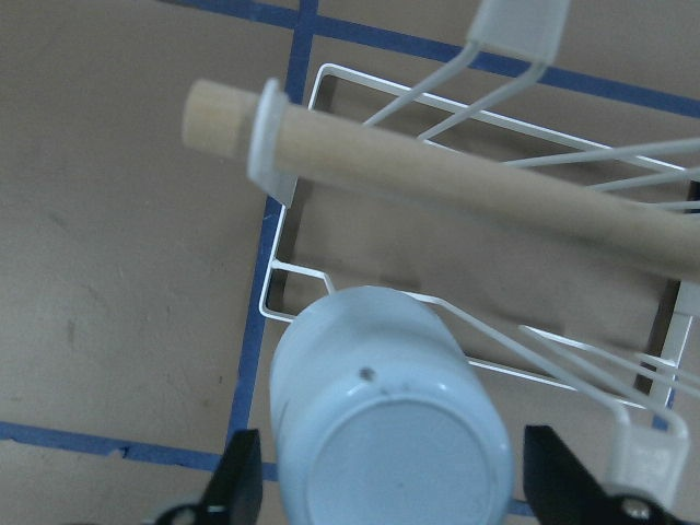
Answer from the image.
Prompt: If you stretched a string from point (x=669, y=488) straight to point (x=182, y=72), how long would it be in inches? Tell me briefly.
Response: ~10.3 in

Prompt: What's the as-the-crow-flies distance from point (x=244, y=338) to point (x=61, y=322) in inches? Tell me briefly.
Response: Approximately 3.7 in.

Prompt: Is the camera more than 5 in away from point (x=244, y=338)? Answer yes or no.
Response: yes

